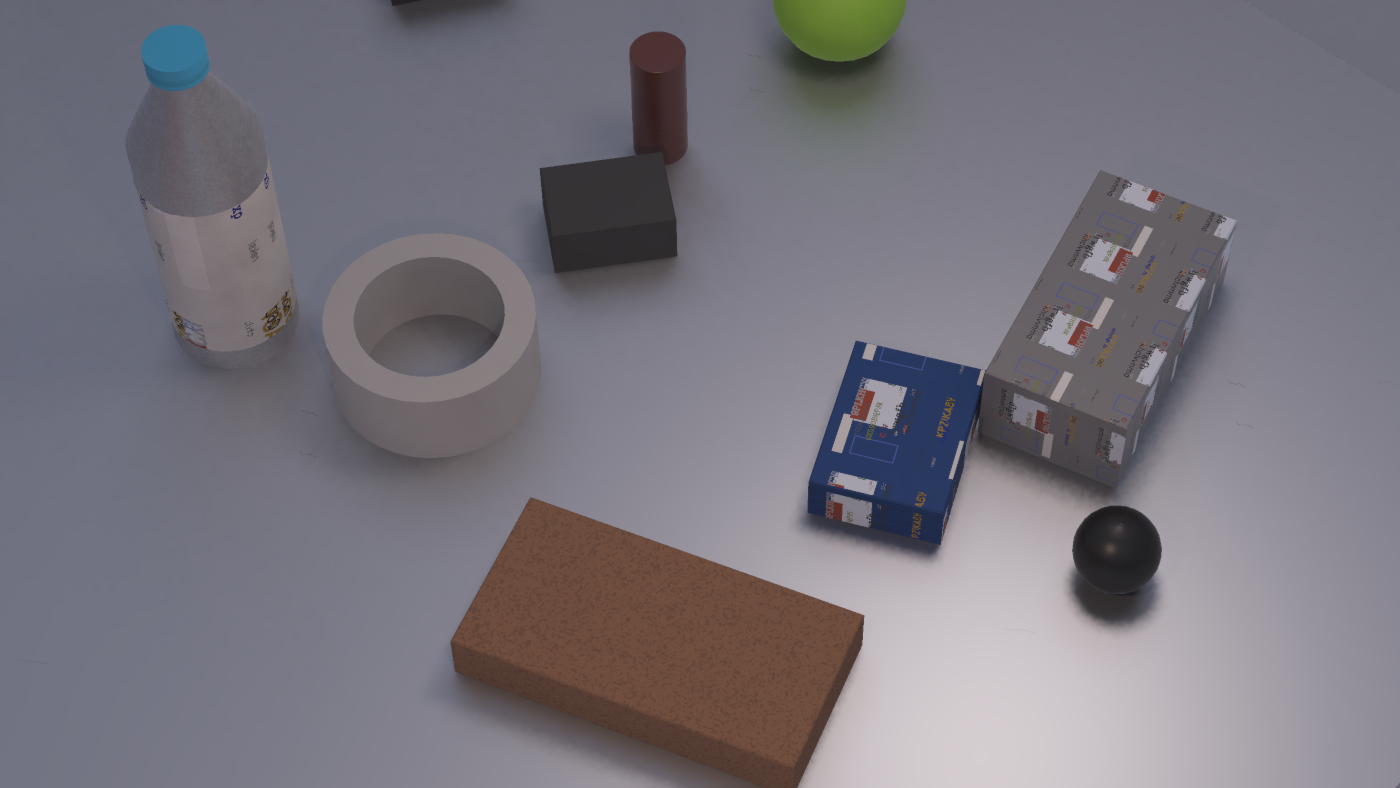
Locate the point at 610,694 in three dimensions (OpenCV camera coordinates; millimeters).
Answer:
(-42, 139, 1320)

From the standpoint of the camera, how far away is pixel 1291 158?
5.070ft

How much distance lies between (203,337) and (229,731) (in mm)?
219

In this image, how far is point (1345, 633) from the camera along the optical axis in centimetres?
136.9

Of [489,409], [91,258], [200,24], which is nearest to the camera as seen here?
[489,409]

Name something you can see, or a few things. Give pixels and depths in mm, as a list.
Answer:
- bottle (210,207): 1366 mm

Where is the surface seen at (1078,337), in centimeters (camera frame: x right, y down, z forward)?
(18.8, -2.8, 141.0)

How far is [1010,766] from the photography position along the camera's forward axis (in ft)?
4.357

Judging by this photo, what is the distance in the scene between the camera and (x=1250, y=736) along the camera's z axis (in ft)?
4.383

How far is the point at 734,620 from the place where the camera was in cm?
134.2

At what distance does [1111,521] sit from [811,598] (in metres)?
0.148

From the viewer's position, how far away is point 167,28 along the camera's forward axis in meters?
1.330

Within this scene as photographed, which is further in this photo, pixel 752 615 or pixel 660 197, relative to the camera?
pixel 660 197

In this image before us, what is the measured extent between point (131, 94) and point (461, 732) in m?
0.454

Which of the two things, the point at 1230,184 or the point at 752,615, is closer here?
the point at 752,615

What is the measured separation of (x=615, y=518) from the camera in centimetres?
141.2

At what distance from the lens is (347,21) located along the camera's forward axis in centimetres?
161.3

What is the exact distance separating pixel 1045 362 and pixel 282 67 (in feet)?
1.567
